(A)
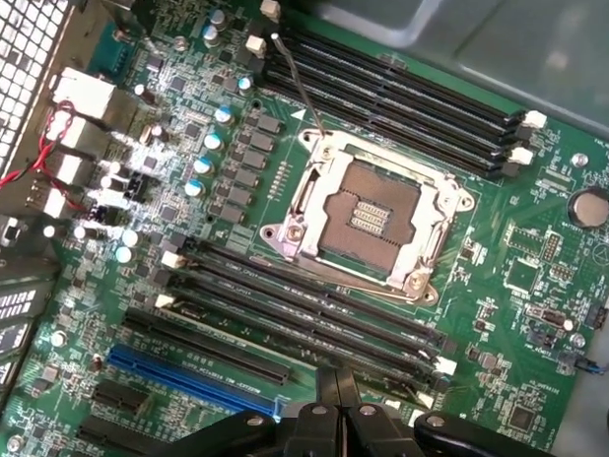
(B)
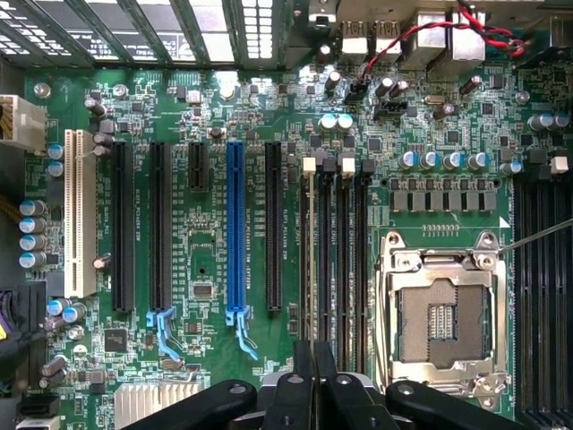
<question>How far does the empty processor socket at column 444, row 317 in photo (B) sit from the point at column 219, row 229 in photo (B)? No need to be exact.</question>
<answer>The straight-line distance between the point at column 219, row 229 in photo (B) and the empty processor socket at column 444, row 317 in photo (B) is 14 cm.</answer>
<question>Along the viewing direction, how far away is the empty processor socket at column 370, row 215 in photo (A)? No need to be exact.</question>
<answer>The scene depth at the empty processor socket at column 370, row 215 in photo (A) is 21 cm.</answer>
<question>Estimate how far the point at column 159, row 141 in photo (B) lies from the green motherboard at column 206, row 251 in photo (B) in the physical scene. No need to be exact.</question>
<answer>Taking depth into account, the green motherboard at column 206, row 251 in photo (B) and the point at column 159, row 141 in photo (B) are 7 cm apart.</answer>
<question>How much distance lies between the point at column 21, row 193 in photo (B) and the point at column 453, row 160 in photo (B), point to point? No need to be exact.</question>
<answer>The distance separating the point at column 21, row 193 in photo (B) and the point at column 453, row 160 in photo (B) is roughly 24 cm.</answer>
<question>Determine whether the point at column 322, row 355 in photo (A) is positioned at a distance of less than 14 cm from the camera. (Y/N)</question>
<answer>N</answer>
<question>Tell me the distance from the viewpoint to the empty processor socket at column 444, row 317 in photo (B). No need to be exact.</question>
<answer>Looking through the camera, the empty processor socket at column 444, row 317 in photo (B) is about 20 cm away.</answer>
